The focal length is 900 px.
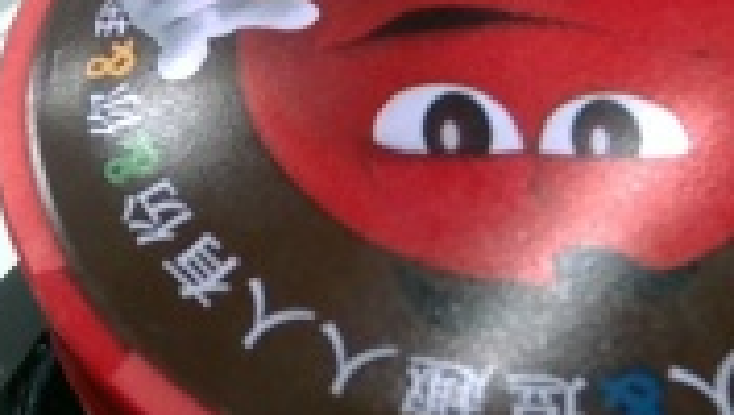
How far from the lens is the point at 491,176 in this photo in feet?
0.194

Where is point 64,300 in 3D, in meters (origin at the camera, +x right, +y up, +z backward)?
(-0.018, -0.006, -0.054)

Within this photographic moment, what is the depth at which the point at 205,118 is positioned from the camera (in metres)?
0.062

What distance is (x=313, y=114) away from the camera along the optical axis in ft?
0.202

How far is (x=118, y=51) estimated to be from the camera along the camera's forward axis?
0.214 feet

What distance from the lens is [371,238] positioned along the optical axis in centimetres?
5.6

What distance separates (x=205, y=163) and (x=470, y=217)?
0.018m

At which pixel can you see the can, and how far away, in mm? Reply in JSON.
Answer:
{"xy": [532, 139], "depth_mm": 61}

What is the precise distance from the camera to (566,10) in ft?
0.222

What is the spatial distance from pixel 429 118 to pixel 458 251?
11 mm

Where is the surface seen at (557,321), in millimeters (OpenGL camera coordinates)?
(11, -7, -53)

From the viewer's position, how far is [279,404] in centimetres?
5.0

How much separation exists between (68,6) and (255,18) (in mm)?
14

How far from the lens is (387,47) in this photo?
6.5cm

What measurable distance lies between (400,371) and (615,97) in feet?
0.084
